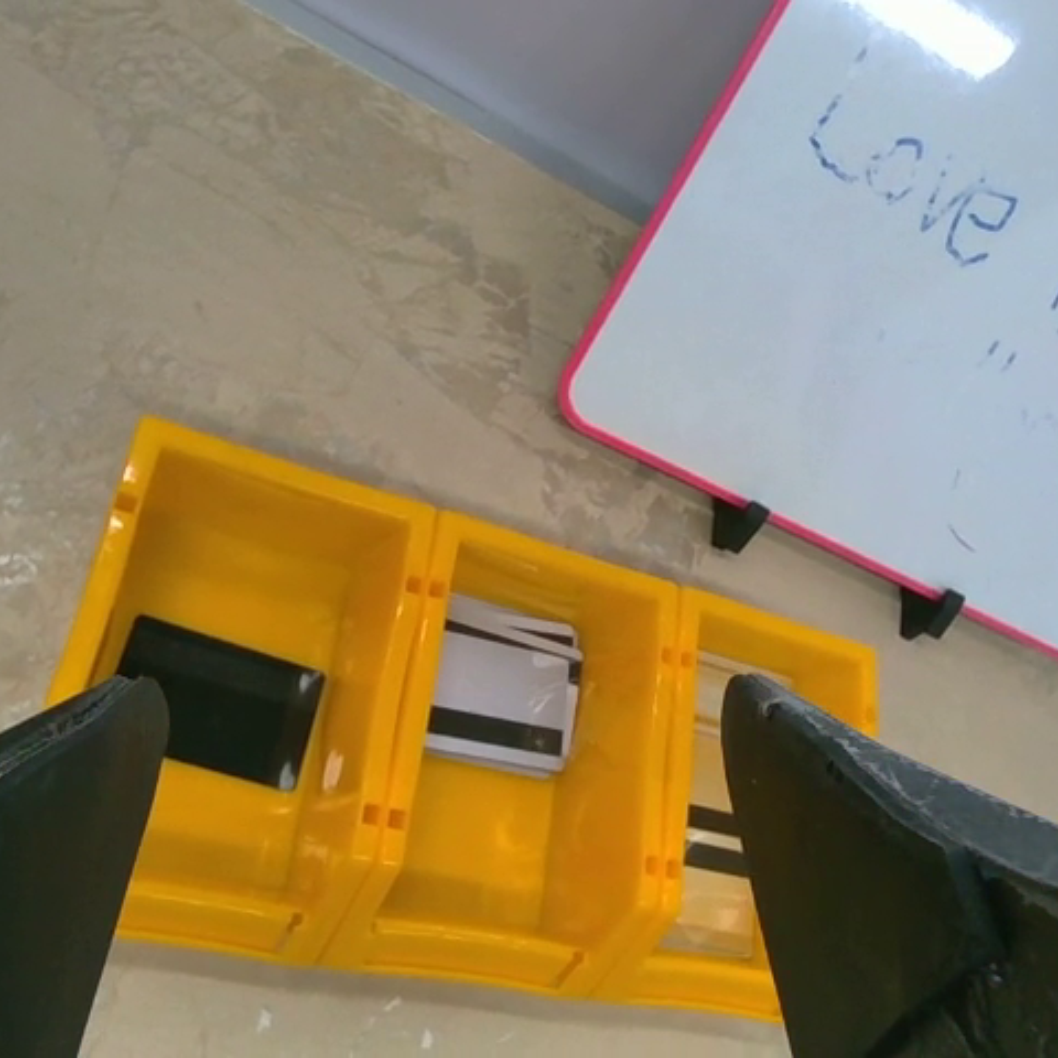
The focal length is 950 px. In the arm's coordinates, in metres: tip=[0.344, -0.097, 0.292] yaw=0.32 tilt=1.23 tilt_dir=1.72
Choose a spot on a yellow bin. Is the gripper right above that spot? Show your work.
Yellow bin: pixel (510, 898)
Where the gripper would land: (168, 820)
Offset right in the image: about 0.154 m
Offset up in the image: about -0.028 m
Image right, in the arm's axes = (cos(yaw), sin(yaw)) = (cos(0.32), sin(0.32)) = (0.949, 0.315)
Image up, in the arm's axes = (-sin(yaw), cos(yaw)) = (-0.315, 0.949)
Move = offset right * image right + offset up * image up = 0.154 * (0.949, 0.315) + (-0.028) * (-0.315, 0.949) = (0.155, 0.022) m
Target = tip + move = (0.344, -0.097) + (0.155, 0.022) = (0.499, -0.075) m
Length of the move = sqrt(0.155^2 + 0.022^2) = 0.157 m
Lined up (within 0.02 m)? 0.157 >= 0.02, so no
